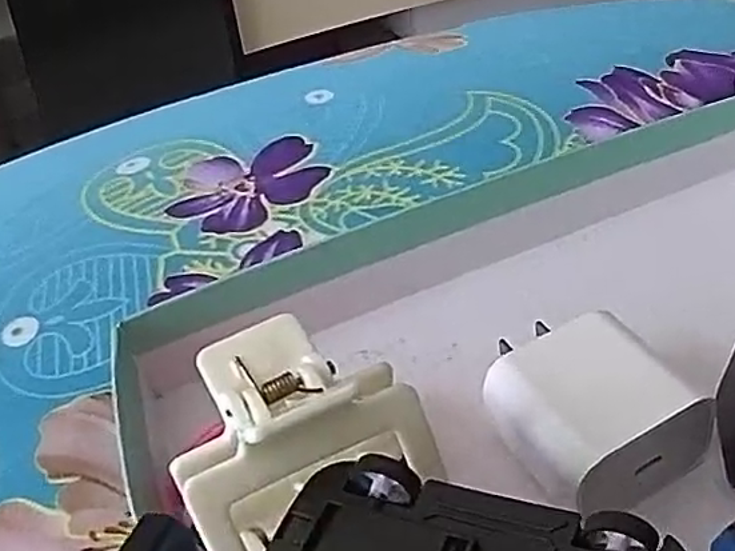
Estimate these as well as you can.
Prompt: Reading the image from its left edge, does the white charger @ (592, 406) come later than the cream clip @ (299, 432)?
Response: yes

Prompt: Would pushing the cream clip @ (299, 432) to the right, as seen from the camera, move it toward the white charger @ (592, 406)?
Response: yes

